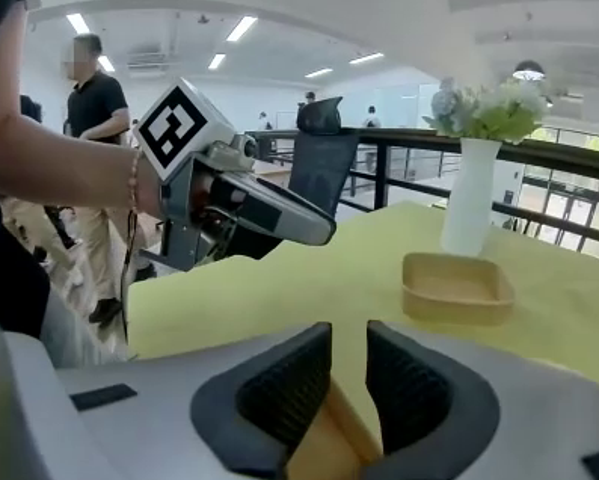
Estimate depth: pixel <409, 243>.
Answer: Approx. 18.6 inches.
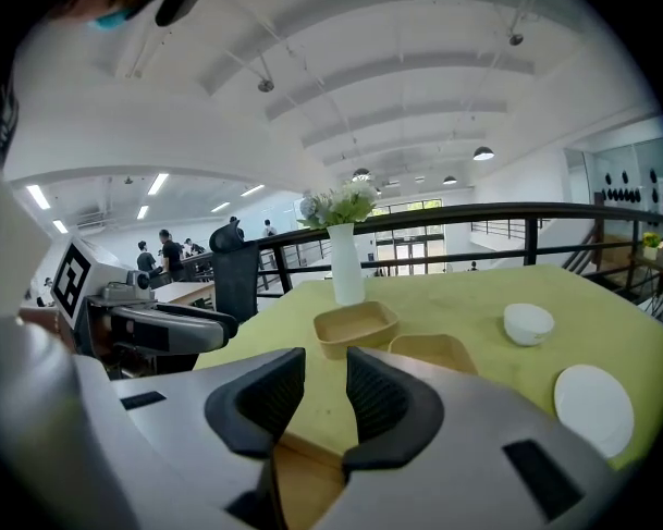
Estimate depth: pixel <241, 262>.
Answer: Approx. 36.1 inches.
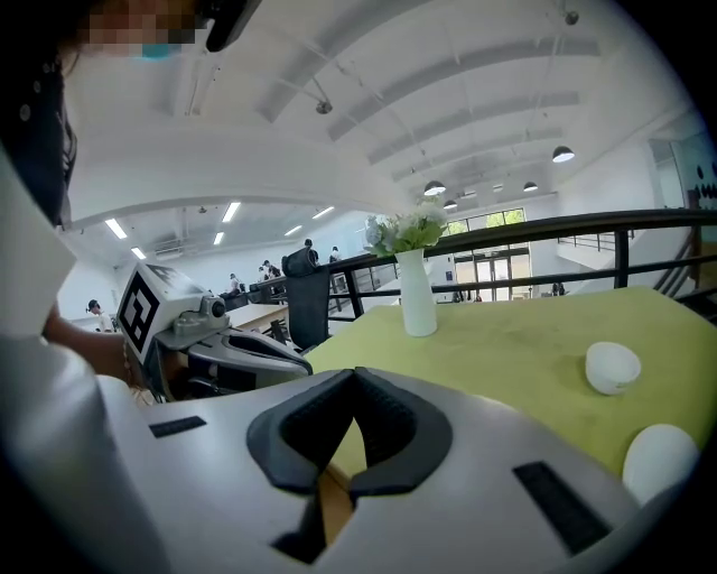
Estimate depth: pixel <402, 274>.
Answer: Approx. 18.3 inches.
